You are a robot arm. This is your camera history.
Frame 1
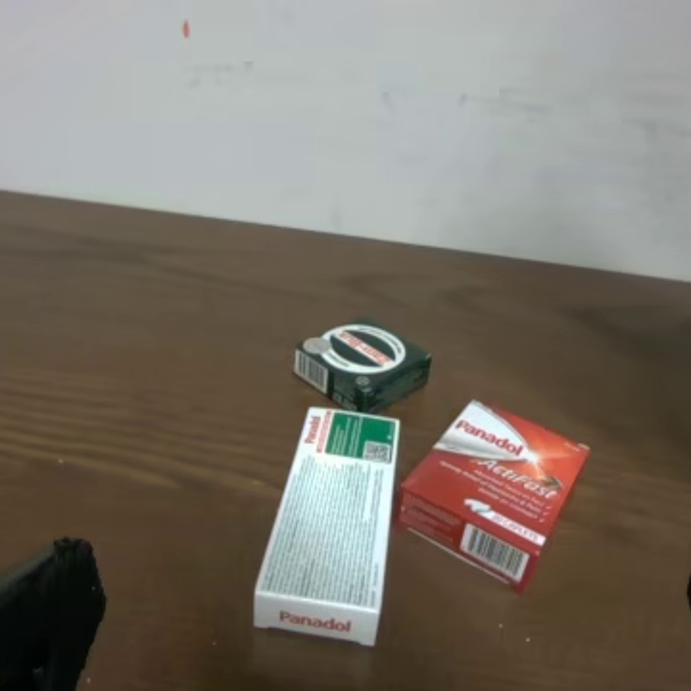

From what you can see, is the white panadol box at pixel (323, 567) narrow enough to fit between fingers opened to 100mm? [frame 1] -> Yes.
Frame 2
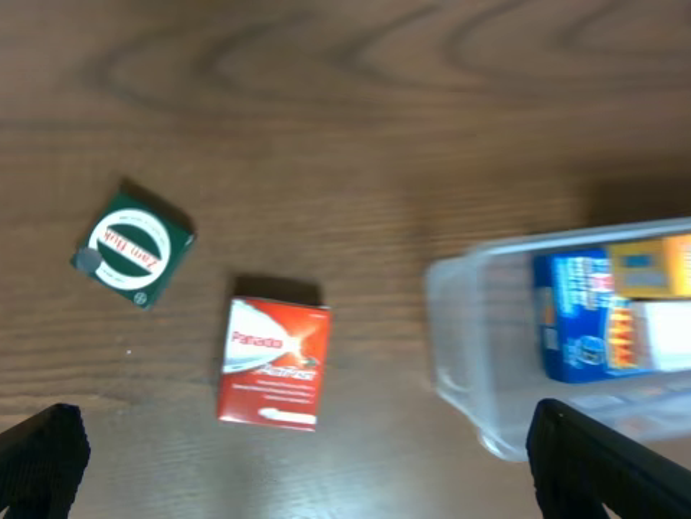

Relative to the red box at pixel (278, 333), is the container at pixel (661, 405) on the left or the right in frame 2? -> Right.
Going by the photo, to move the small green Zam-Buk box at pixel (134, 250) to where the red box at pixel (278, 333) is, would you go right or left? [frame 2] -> Right.
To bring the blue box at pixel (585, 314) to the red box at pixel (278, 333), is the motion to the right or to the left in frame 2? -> Left.
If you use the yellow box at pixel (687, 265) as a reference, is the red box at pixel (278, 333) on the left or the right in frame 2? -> Left.
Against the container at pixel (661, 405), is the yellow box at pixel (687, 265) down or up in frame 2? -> Up.
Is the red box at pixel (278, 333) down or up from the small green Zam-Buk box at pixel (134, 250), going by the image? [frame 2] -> Down.
